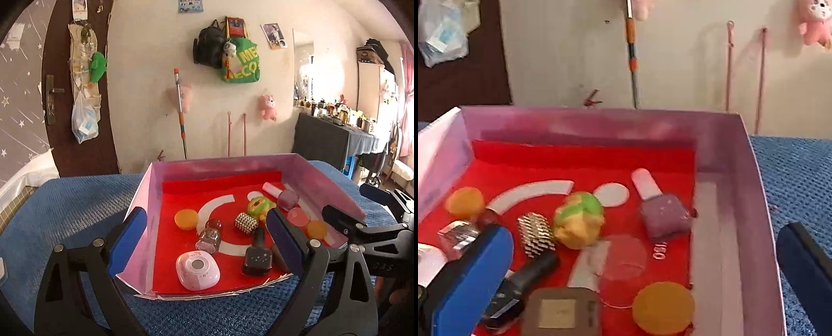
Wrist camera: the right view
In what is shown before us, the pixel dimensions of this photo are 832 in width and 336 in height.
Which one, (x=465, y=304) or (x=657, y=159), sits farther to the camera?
(x=657, y=159)

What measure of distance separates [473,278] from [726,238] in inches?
8.16

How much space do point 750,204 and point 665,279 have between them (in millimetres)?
81

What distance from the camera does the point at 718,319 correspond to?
187 millimetres

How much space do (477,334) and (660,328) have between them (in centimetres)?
12.1

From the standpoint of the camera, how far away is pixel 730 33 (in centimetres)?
118.2

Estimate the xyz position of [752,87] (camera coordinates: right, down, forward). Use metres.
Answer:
(0.558, -0.348, 1.299)

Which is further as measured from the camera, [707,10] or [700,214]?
[707,10]

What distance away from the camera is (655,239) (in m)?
0.249

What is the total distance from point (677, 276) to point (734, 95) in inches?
49.96

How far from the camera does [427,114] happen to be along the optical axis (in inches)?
38.61

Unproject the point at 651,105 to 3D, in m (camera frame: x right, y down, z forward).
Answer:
(0.120, -0.284, 1.454)

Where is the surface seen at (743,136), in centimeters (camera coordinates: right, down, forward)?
(9.8, -2.5, 25.2)

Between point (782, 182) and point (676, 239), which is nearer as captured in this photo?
point (676, 239)

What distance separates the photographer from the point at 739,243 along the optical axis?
23.7cm

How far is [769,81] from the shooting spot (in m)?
1.266

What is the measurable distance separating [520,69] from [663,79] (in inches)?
28.06

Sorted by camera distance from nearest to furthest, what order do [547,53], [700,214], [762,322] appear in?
[762,322] < [700,214] < [547,53]

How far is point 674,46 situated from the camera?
1.278 m

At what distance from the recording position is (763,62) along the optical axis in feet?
4.031

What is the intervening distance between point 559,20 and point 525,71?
323mm

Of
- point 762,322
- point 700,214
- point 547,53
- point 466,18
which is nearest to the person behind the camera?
point 762,322

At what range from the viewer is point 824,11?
3.191ft
